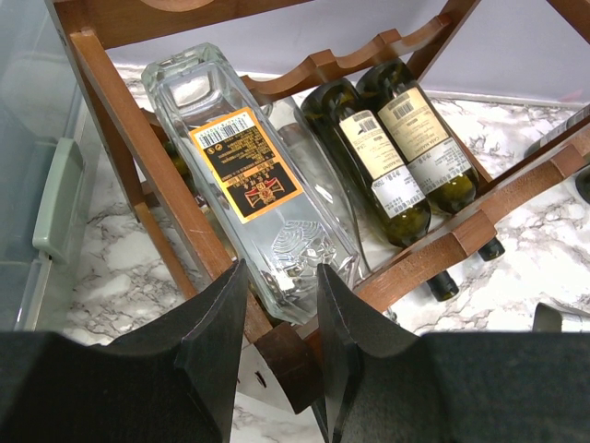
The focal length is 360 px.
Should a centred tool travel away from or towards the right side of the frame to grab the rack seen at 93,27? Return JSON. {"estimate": "away from"}
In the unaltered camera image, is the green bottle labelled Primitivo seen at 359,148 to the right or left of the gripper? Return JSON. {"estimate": "right"}
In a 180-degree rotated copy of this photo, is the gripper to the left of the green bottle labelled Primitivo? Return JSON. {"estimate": "no"}
